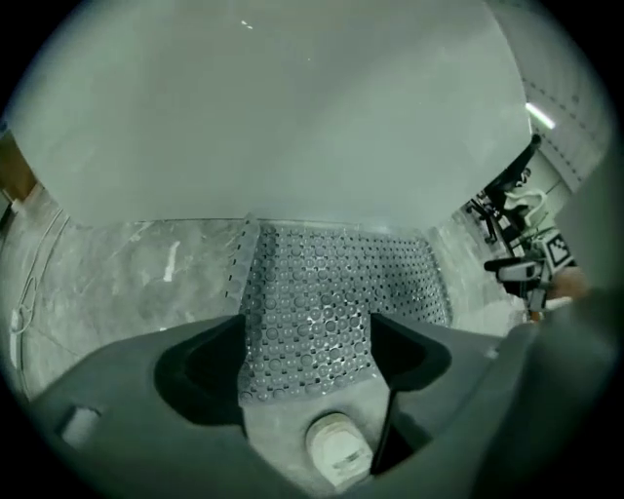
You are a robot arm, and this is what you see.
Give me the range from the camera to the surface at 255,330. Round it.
About 23 cm.
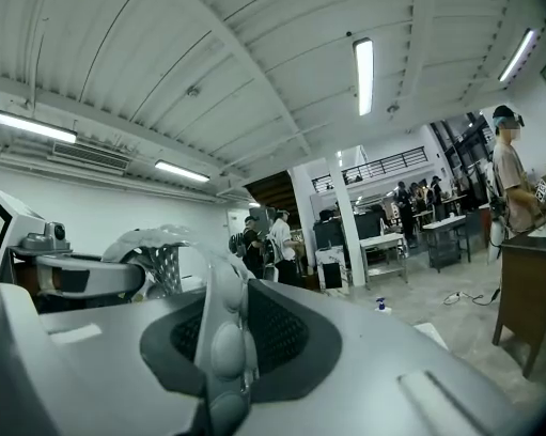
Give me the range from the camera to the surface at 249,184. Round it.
About 454 cm.
